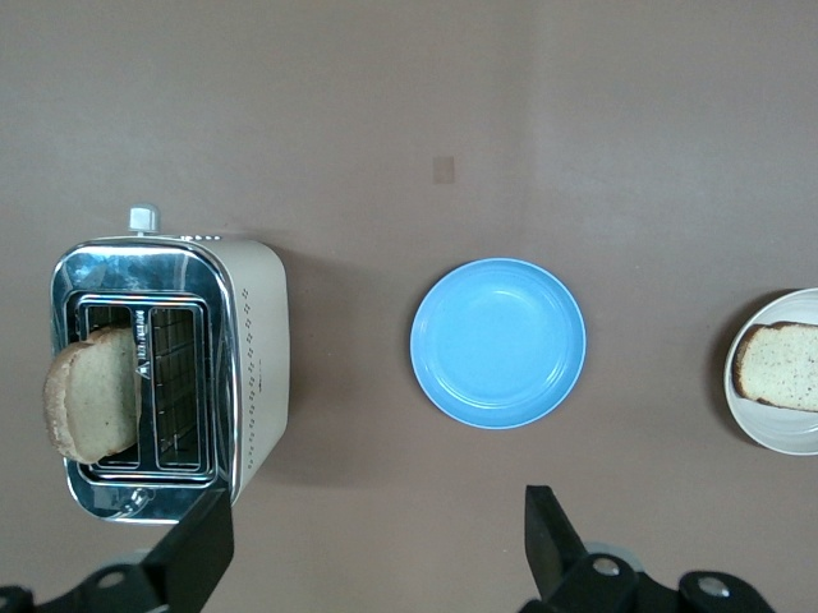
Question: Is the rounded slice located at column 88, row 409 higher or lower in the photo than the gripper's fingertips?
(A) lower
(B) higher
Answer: (B)

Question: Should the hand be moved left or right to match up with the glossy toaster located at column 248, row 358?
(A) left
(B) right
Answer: (A)

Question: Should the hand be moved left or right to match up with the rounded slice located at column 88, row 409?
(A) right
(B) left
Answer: (B)

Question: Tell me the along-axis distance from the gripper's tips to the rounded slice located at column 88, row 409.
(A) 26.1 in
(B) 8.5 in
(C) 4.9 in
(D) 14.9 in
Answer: (B)

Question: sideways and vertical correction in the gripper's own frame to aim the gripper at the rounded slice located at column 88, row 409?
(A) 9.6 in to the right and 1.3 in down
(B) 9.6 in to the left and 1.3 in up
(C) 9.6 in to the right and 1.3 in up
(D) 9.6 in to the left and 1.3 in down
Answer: (D)

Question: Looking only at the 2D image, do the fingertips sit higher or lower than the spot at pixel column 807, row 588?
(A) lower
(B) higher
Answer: (B)

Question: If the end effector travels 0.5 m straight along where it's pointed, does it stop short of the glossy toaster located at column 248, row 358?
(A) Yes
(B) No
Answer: (B)

